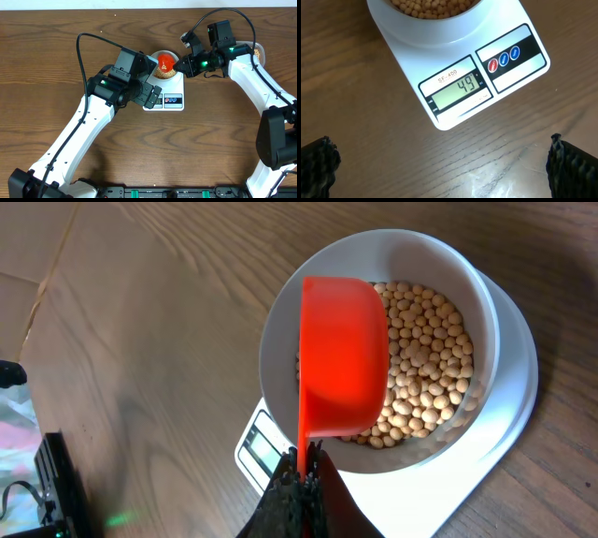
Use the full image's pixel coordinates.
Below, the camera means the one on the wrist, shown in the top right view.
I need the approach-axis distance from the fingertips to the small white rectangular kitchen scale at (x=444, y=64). Approximately 155 mm
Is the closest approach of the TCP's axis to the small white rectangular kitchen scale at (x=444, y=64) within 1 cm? Nope
